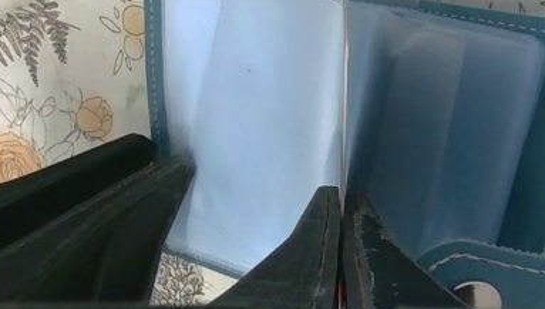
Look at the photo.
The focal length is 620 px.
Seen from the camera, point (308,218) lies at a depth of 4.8 in.
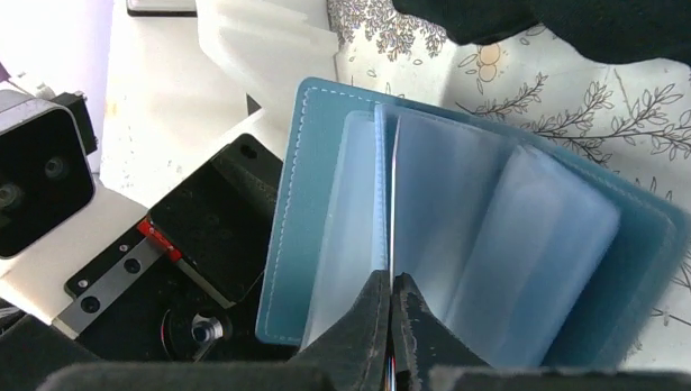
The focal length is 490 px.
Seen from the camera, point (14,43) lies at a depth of 24.6 in.
